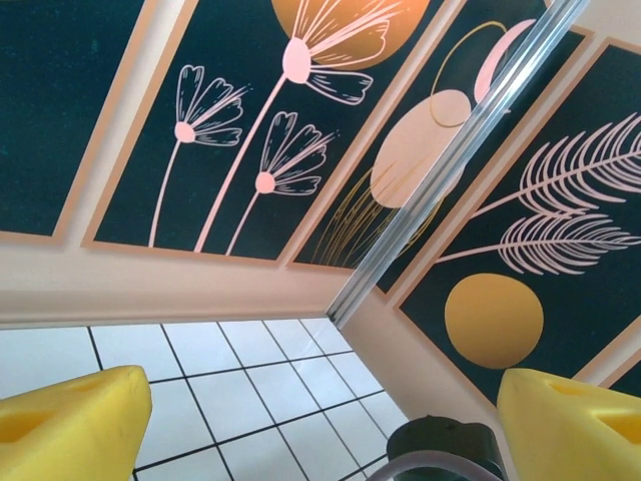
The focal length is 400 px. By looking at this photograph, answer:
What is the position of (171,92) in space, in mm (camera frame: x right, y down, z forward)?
(-155, -158, 415)

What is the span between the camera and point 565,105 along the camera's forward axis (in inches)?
27.48

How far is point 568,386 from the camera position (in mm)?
80

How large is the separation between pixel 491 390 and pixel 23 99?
803 mm

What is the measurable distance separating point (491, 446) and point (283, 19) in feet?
1.458

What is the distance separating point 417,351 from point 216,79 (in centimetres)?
65.0

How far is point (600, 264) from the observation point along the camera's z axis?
0.643m

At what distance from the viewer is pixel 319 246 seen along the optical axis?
29.79 inches

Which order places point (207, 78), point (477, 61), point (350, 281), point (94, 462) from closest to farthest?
1. point (94, 462)
2. point (207, 78)
3. point (477, 61)
4. point (350, 281)

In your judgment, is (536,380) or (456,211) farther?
(456,211)

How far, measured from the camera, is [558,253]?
26.90 inches

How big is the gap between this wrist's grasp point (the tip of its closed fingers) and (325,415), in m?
0.573

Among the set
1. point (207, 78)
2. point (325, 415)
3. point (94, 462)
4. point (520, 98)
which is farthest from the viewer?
point (520, 98)

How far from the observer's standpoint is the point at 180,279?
59.3cm

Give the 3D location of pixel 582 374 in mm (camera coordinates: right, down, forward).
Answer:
(433, 216, 644)

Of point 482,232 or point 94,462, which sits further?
point 482,232

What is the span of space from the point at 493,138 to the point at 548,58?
16.5 centimetres

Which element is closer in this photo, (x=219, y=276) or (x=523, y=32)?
(x=219, y=276)

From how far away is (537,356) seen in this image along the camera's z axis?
0.689 metres

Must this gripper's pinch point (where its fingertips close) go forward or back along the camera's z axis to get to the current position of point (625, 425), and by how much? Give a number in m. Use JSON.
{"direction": "back", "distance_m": 0.022}

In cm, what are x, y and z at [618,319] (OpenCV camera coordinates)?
(47.6, 12.1, 62.2)

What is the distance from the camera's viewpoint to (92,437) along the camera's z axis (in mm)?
73

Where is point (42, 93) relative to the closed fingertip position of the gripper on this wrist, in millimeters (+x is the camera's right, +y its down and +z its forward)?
(-248, -167, 256)

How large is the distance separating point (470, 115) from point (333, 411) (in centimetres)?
60.5

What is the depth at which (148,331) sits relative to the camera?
557mm

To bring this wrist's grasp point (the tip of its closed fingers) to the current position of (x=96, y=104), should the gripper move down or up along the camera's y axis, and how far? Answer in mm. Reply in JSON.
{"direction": "up", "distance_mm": 168}

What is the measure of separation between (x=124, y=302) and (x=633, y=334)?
30.06 inches
